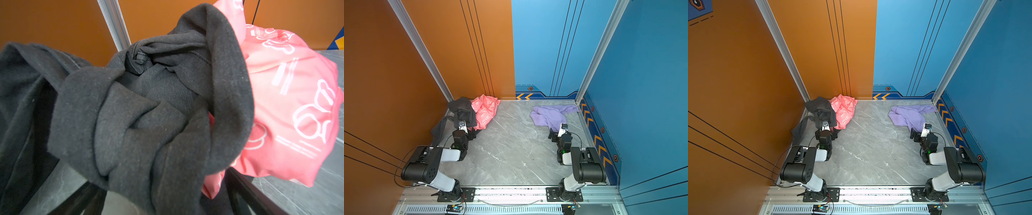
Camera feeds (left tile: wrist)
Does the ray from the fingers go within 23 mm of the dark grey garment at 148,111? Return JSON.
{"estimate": false}

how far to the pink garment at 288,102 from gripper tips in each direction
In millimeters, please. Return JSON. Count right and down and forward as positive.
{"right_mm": 122, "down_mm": -36, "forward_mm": 46}

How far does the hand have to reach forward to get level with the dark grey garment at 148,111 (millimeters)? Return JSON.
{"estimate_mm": 19}

